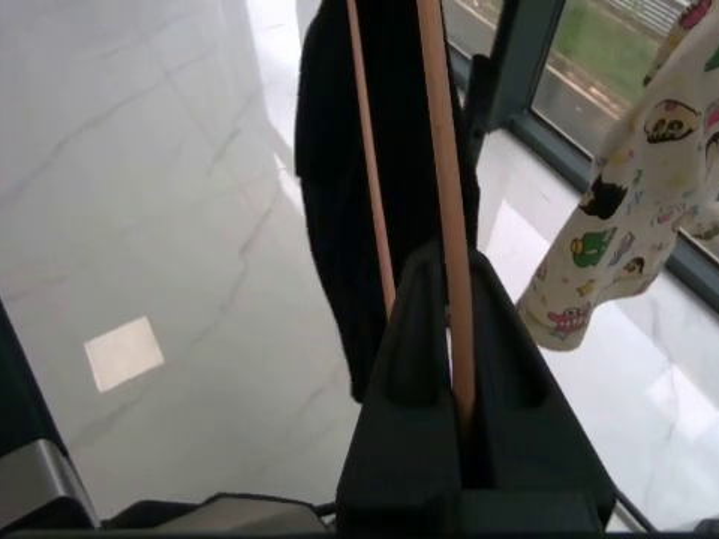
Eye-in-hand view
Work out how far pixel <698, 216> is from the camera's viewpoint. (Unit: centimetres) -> 57.1 cm
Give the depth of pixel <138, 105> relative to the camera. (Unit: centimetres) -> 160.0 cm
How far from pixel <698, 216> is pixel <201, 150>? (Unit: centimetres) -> 132.8 cm
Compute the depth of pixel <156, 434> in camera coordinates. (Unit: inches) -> 41.3 in
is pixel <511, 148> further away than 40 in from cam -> Yes
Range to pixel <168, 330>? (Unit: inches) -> 46.5 in
